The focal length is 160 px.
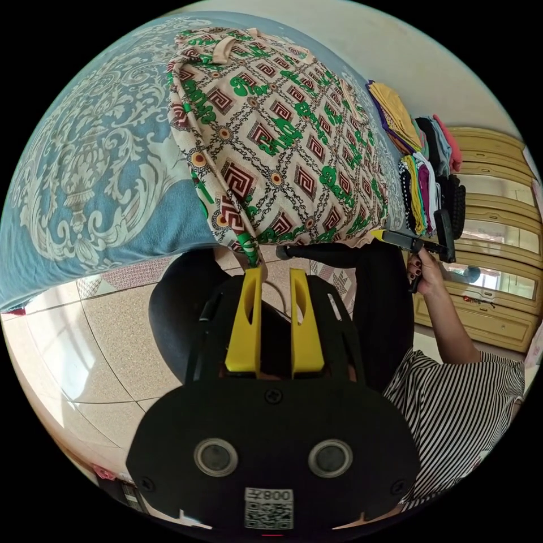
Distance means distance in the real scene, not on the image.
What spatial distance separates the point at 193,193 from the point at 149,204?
6.1 centimetres

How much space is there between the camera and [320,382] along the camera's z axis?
0.05 m

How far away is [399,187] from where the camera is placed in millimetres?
666

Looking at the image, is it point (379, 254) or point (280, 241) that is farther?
point (379, 254)

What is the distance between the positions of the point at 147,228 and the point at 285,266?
1049 millimetres

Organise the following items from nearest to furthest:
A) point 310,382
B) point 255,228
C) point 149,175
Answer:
1. point 310,382
2. point 149,175
3. point 255,228

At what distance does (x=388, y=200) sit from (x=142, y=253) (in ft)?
2.78

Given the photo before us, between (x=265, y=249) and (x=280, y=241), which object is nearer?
(x=280, y=241)

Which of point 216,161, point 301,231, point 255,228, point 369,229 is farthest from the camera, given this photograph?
point 369,229

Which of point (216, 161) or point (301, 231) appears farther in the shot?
point (301, 231)

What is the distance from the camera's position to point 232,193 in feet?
0.65

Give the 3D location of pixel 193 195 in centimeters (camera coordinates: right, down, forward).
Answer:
(-10.5, -10.6, 17.9)

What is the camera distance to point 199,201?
0.19 metres

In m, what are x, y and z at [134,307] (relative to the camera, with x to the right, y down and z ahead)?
(-0.800, 0.182, 0.700)

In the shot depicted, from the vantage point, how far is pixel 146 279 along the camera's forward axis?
0.72 metres

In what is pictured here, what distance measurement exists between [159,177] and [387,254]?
67.8cm

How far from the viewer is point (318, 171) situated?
29.7 cm

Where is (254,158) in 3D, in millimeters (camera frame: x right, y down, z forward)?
(-30, -195, 219)

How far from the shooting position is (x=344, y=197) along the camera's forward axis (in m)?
0.34

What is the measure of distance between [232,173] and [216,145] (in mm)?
57

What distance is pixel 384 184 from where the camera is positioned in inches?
20.21

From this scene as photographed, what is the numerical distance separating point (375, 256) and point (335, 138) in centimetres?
42.4

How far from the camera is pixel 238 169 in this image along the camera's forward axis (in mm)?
208
